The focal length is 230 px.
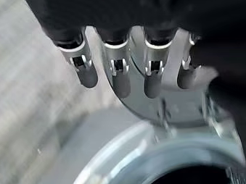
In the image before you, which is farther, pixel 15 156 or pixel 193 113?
pixel 15 156

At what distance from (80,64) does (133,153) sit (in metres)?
0.329

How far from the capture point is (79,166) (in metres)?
0.479

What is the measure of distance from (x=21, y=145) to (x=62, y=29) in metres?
0.523

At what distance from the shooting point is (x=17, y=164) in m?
0.531

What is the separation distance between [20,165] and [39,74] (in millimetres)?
229

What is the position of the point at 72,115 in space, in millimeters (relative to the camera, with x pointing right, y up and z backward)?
(-141, -68, -645)

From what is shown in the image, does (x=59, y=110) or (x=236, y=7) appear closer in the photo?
(x=236, y=7)

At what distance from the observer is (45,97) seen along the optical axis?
604mm

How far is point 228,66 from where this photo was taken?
6.2 centimetres

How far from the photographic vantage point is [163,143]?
1.345 ft

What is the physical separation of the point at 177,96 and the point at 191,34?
0.323m

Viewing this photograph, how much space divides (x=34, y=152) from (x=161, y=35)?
529 mm

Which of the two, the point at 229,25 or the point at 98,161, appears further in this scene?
the point at 98,161

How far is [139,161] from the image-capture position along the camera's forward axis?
427 mm

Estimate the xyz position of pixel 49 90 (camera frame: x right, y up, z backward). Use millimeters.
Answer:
(-189, 0, -615)

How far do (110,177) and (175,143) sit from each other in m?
0.149

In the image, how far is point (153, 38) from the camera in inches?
5.30

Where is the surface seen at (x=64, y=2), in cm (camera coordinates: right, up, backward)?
(-1.8, 2.8, -8.0)

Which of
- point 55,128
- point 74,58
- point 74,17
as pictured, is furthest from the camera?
point 55,128

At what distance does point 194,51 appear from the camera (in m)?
0.074

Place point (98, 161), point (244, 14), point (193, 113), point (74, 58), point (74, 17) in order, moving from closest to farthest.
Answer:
1. point (244, 14)
2. point (74, 17)
3. point (74, 58)
4. point (193, 113)
5. point (98, 161)

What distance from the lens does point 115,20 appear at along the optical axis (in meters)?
0.083
